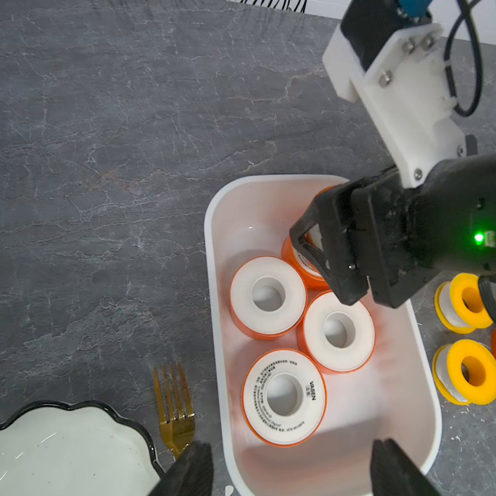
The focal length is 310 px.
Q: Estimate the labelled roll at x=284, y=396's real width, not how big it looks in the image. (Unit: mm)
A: 69 mm
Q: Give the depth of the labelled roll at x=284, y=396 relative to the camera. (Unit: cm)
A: 25.9 cm
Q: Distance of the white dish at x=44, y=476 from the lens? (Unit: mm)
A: 217 mm
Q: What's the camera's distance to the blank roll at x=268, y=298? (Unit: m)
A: 0.289 m
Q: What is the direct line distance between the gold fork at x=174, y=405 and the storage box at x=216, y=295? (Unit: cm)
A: 9.9 cm
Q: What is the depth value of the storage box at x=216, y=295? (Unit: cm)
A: 23.0 cm
